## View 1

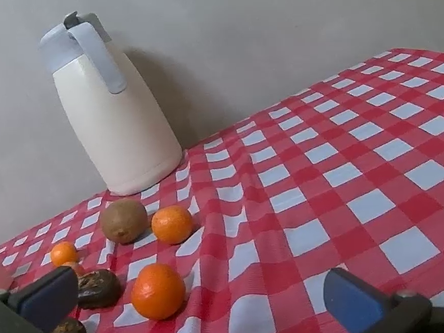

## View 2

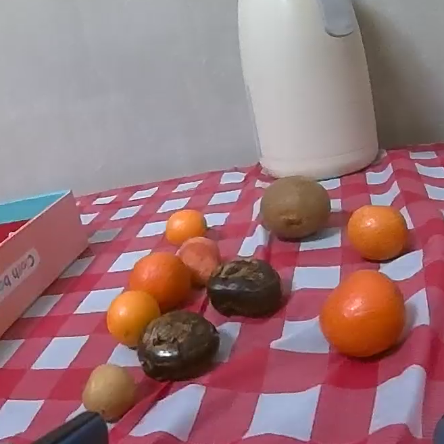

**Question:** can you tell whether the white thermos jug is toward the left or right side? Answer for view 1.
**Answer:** left

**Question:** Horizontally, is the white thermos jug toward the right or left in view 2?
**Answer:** right

